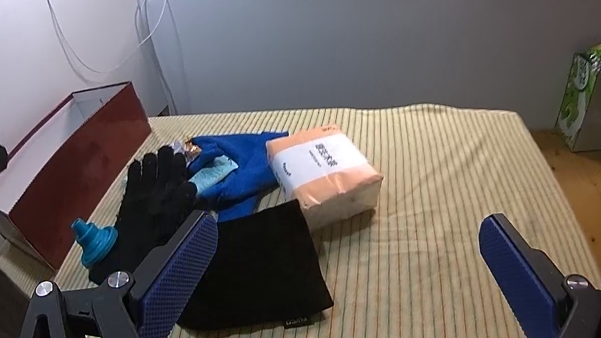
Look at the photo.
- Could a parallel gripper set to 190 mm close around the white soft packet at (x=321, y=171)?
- Yes.
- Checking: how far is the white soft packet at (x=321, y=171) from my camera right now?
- 29.8 cm.
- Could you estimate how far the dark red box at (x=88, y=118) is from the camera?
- 32.5 cm.
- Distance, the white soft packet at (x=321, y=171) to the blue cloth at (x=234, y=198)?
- 10.4 cm.
